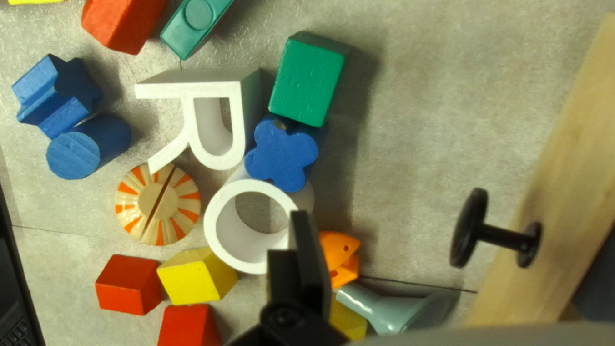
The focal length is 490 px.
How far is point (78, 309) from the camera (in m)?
0.44
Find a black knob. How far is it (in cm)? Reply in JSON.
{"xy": [480, 231], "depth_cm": 17.1}
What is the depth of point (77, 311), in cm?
44.1
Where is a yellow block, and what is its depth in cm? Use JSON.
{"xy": [198, 277], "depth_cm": 33.4}
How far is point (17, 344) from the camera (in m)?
0.77
